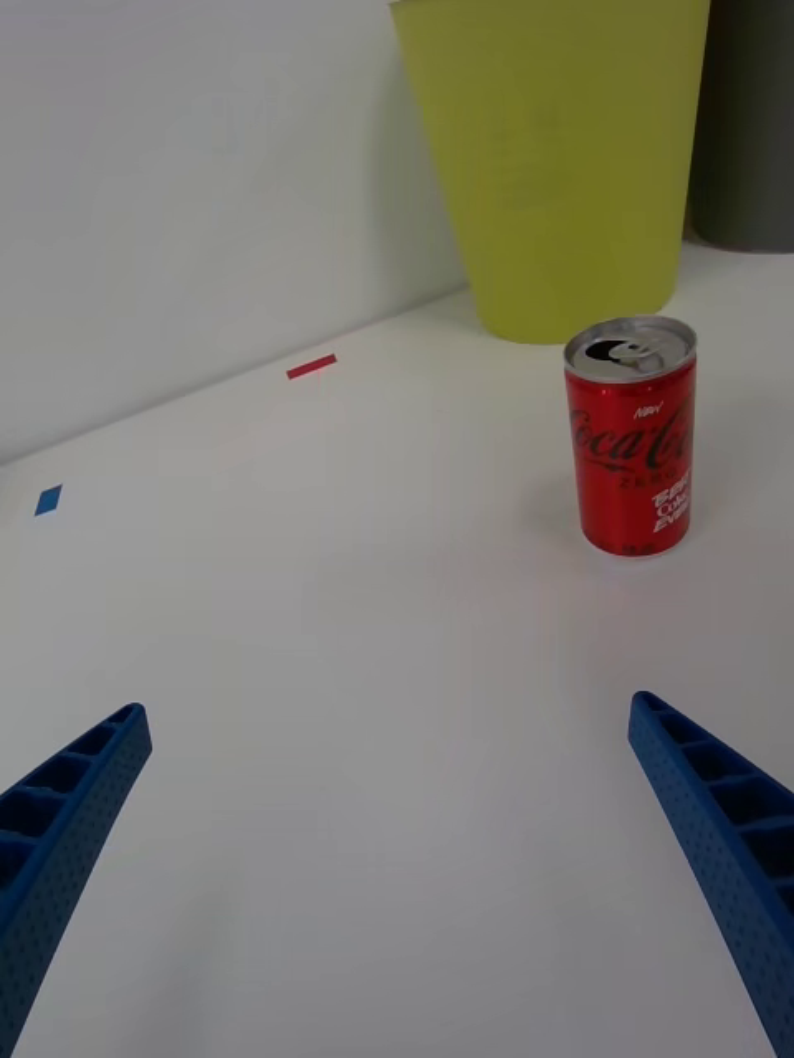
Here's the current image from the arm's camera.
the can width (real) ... 5 cm
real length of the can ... 11 cm
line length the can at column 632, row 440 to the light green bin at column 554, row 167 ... 23 cm
